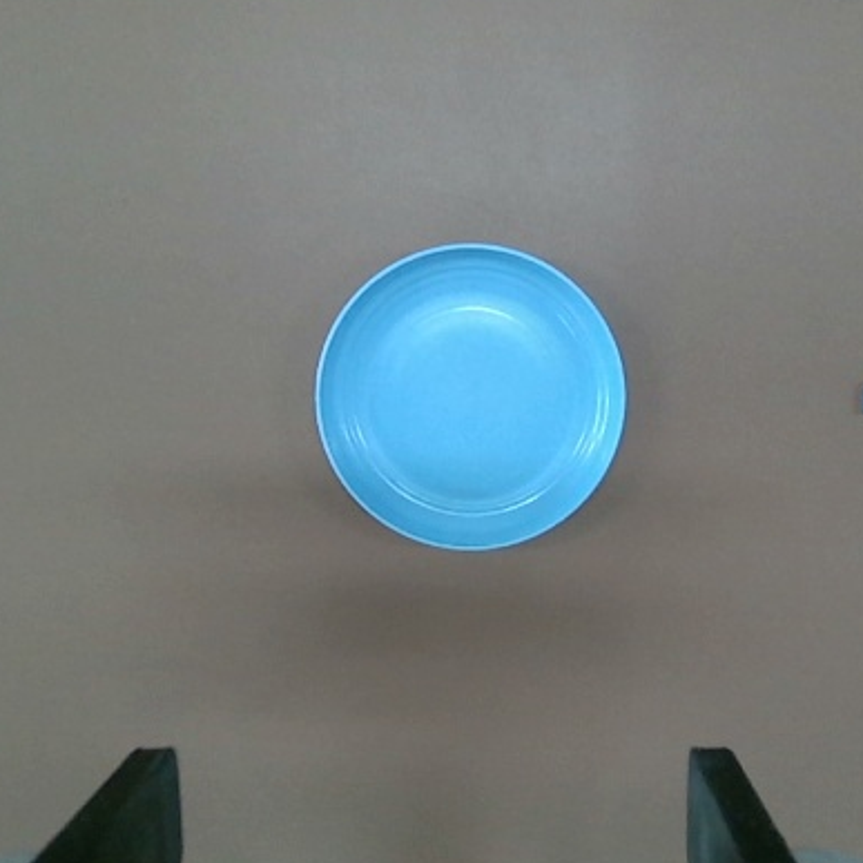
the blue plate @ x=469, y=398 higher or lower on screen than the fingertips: Higher.
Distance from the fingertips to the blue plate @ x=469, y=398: 412 millimetres.
